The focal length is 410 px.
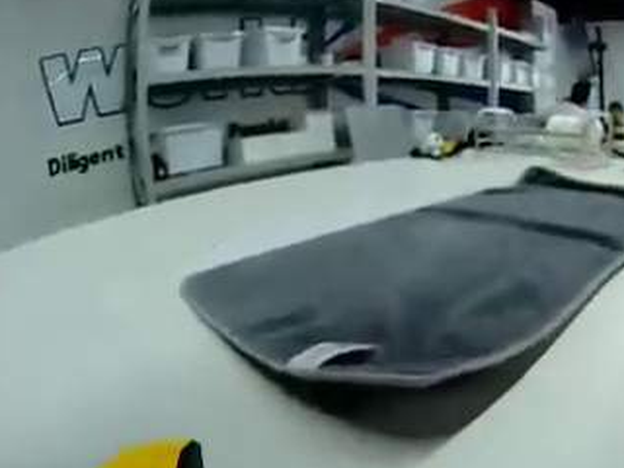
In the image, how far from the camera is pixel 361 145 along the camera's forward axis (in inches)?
94.60

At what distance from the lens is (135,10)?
7.351 ft

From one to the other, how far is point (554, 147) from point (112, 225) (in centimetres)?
126.2

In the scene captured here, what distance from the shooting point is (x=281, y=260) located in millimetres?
467

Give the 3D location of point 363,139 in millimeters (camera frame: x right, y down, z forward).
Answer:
(290, -562, 2420)

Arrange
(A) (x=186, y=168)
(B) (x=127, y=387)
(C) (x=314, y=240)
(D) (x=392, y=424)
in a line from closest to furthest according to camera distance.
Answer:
(D) (x=392, y=424) → (B) (x=127, y=387) → (C) (x=314, y=240) → (A) (x=186, y=168)

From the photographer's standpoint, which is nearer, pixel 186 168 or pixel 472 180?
pixel 472 180

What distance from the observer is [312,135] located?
9.096 feet

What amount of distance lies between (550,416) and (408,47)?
3272mm

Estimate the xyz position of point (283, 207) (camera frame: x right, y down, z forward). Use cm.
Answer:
(-5.4, -4.9, 77.6)

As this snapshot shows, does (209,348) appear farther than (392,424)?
Yes

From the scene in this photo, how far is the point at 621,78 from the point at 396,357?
263.32 inches

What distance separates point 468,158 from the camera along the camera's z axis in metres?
1.31

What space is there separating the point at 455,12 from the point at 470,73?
126.6 centimetres

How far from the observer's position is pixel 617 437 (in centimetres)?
13.9

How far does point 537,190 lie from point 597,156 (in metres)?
0.57

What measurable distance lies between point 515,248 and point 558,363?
21.9 centimetres

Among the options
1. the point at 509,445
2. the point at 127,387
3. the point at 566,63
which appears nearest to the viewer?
the point at 509,445

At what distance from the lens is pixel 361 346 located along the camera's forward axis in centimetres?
25.2

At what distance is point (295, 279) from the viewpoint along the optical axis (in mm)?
397

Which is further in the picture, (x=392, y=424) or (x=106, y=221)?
(x=106, y=221)

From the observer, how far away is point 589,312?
25.6 centimetres

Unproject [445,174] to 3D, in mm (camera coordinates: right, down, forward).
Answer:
(334, -155, 1008)
